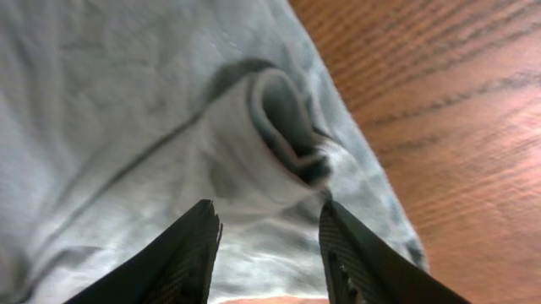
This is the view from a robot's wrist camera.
Between the spot at pixel 204,126 and the spot at pixel 384,39, which is nearer the lens? -> the spot at pixel 384,39
Let me know the depth of the spot at pixel 95,273. A rough figure will do. Write numbers in words. -> seventeen centimetres
Tell me the distance between the camera and the spot at pixel 490,203. A rough figure will do. Write numbers in words. -> nine centimetres
How far does the spot at pixel 352,40 lie from the point of view of this shot? A rough figure will do. Write numbers in words. -> seven centimetres
